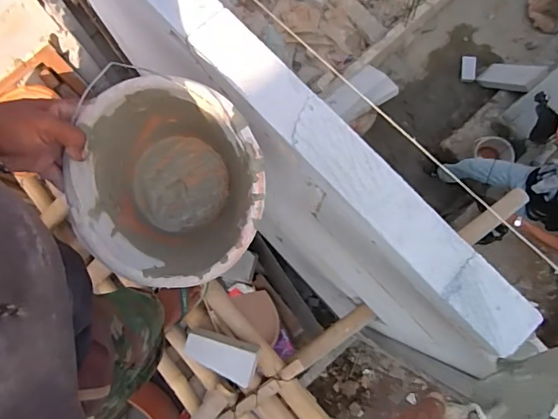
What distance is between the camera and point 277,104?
0.632m

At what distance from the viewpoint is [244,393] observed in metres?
1.322

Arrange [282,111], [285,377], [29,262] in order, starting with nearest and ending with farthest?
[29,262]
[282,111]
[285,377]

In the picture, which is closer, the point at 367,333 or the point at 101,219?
the point at 101,219

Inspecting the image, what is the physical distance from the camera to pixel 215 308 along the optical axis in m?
1.394

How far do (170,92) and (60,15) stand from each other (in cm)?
81.5

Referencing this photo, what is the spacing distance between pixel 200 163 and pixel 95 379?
35.4 cm

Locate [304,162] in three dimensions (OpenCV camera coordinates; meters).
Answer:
(0.035, -0.065, 0.632)

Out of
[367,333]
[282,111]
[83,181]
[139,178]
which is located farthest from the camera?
[367,333]

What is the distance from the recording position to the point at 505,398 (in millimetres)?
545

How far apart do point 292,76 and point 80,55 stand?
1.035m

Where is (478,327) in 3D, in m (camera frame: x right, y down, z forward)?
(0.252, 0.149, 0.575)

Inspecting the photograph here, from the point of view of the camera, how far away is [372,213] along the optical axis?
60.4 cm

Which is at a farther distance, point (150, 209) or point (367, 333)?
point (367, 333)

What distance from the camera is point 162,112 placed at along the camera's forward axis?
646 mm

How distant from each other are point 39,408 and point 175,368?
1.142 metres

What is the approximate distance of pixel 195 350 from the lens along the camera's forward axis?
129.7cm

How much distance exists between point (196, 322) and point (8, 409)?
1.131 metres

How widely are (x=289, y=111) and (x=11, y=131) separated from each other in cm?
33.3

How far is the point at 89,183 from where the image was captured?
1.918 ft

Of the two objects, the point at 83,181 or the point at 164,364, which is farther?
the point at 164,364

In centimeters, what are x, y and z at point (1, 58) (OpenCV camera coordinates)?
(-71.8, -39.1, 119.0)

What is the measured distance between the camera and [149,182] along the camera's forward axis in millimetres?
737
